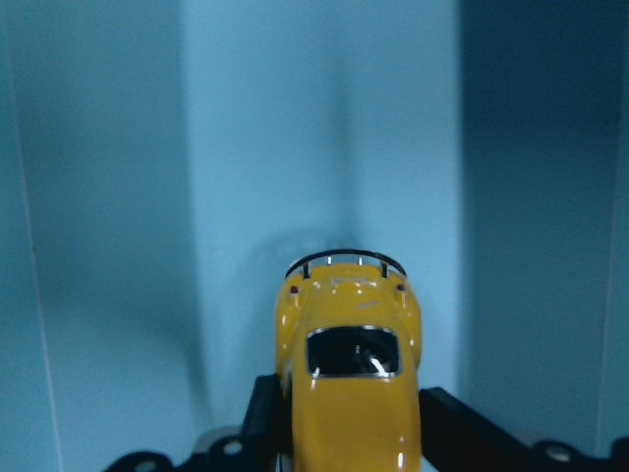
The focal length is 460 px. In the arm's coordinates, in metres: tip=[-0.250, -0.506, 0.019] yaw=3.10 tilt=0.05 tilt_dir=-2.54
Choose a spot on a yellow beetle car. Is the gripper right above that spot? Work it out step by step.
Yellow beetle car: pixel (348, 314)
Where the gripper would land: (350, 400)
Gap right in the image ≈ -0.001 m
Gap up in the image ≈ 0.036 m
Image right, in the arm's axes = (cos(yaw), sin(yaw)) = (cos(3.10), sin(3.10)) = (-0.999, 0.042)
Image up, in the arm's axes = (-sin(yaw), cos(yaw)) = (-0.042, -0.999)
Move = gap right × image right + gap up × image up = -0.001 × (-0.999, 0.042) + 0.036 × (-0.042, -0.999) = (-0.001, -0.036) m
Goal = tip + move = (-0.250, -0.506) + (-0.001, -0.036) = (-0.251, -0.542) m
Length of the move = √((-0.001)² + (-0.036)²) = 0.036 m
Lined up (within 0.02 m)? 0.036 ≥ 0.02, so no
